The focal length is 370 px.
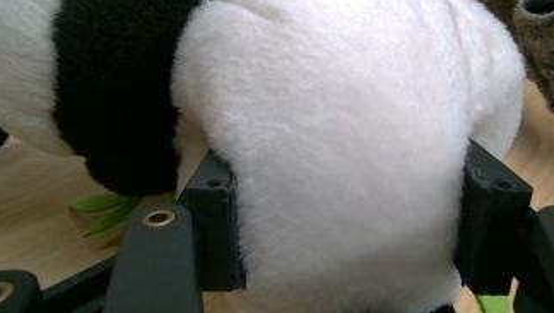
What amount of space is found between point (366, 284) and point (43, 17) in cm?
10.7

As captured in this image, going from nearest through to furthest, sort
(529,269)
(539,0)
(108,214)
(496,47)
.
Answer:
(529,269)
(496,47)
(108,214)
(539,0)

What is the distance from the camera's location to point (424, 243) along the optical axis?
78 millimetres

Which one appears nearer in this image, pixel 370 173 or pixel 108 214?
pixel 370 173

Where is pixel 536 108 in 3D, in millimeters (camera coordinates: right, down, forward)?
(294, -54, 398)

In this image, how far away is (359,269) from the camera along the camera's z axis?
79 millimetres

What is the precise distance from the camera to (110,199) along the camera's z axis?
7.60 inches

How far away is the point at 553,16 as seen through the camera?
0.928 ft

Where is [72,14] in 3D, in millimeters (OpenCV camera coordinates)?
(-54, -38, 102)

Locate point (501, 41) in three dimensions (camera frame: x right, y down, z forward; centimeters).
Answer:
(5.8, -2.9, 9.1)

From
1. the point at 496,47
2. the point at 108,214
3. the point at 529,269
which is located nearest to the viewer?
the point at 529,269

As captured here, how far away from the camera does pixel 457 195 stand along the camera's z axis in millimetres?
78

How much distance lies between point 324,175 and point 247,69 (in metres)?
0.027

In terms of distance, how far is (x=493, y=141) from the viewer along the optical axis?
3.82 inches

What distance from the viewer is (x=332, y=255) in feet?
0.257

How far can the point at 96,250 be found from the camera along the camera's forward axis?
7.31 inches

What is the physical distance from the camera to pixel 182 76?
0.285 feet

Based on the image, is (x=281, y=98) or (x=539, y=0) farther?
(x=539, y=0)

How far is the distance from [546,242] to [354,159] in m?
0.036

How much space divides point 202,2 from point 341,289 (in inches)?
2.79

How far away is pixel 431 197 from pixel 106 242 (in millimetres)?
165

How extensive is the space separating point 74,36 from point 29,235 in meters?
0.121

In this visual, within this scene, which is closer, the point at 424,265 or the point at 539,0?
the point at 424,265
